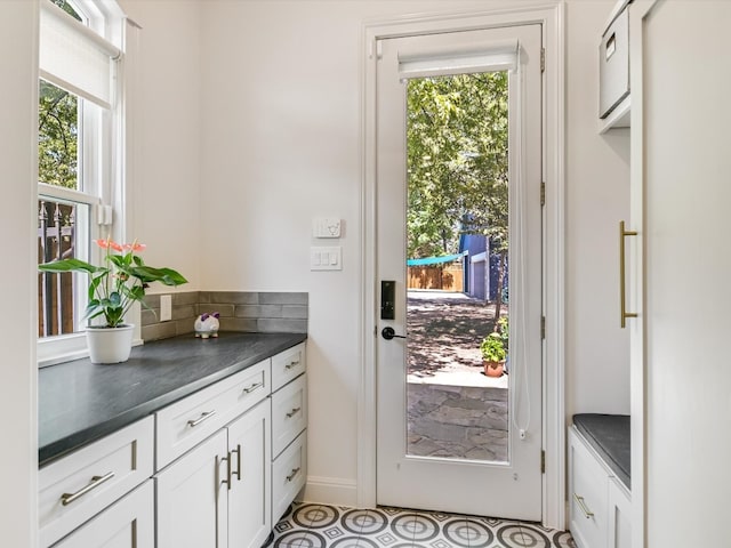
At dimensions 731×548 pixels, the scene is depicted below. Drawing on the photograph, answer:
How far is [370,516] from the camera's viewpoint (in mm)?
2072

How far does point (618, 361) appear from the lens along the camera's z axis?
194cm

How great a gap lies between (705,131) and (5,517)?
142 cm

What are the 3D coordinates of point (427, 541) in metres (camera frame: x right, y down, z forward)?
(0.27, 1.16, 1.87)

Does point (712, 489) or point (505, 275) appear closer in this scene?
point (712, 489)

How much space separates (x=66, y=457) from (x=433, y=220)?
169cm

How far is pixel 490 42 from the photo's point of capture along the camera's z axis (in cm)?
202

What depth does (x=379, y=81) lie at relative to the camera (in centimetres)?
215

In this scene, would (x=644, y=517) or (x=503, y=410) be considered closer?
(x=644, y=517)

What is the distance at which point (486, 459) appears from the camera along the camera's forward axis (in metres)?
2.07

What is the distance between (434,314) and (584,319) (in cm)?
68

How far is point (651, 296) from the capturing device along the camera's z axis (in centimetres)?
113

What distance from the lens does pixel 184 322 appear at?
7.20ft

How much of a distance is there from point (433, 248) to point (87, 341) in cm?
149

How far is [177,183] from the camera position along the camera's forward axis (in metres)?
2.15

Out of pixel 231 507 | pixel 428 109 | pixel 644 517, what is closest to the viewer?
pixel 644 517

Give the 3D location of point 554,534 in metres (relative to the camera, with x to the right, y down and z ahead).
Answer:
(0.85, 1.17, 1.93)

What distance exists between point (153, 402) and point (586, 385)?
179cm

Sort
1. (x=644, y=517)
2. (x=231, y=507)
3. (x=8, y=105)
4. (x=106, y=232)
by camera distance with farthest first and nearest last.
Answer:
(x=106, y=232)
(x=231, y=507)
(x=644, y=517)
(x=8, y=105)

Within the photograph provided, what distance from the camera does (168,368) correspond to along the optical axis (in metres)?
1.41

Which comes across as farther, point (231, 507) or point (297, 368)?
point (297, 368)

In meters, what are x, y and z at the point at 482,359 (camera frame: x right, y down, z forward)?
(0.57, 0.41, 2.08)

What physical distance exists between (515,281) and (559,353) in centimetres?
38
